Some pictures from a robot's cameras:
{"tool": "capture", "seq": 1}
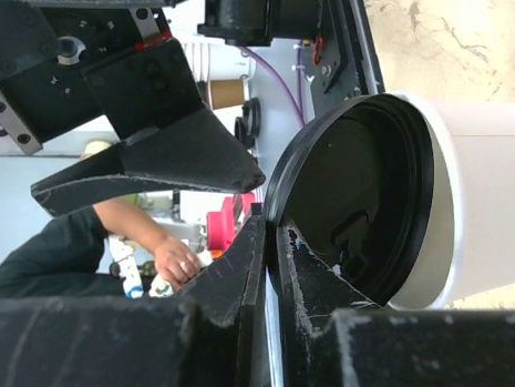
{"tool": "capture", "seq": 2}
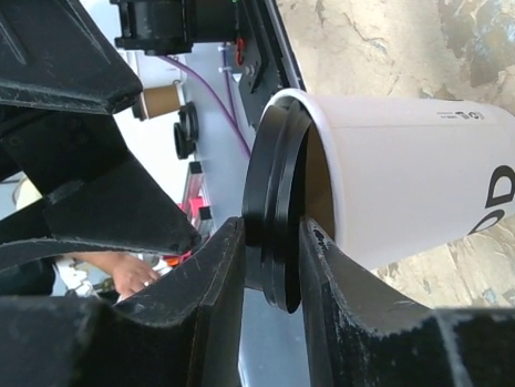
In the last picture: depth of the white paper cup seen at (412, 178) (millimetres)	155
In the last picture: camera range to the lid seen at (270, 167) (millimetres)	144
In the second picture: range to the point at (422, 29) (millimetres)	249
